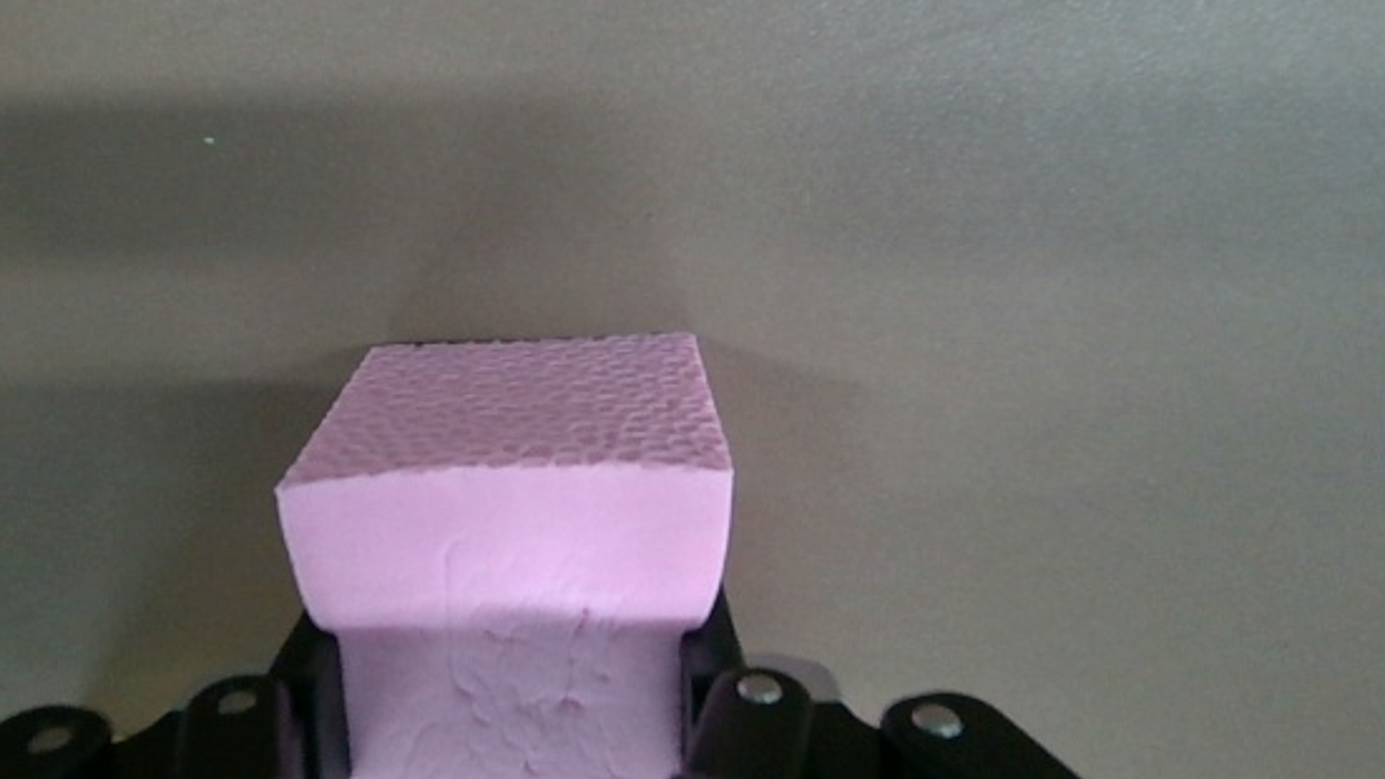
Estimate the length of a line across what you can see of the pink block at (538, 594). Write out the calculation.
Real size ≈ 5.4 cm
Opposite edges: (307, 605), (716, 587)
Size in the image = √((716 − 307)² + (605 − 587)²) = 409 px
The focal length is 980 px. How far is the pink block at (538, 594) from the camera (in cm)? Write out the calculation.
Distance from the camera = focal length × real size / size in the image = 980 × 5.4 / 409 = 12.9 cm
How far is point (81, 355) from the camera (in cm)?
18.8
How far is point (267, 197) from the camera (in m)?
0.18
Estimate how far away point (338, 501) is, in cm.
12.4
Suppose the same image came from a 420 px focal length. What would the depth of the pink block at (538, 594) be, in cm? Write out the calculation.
Distance from the camera = focal length × real size / size in the image = 420 × 5.4 / 409 = 5.5 cm
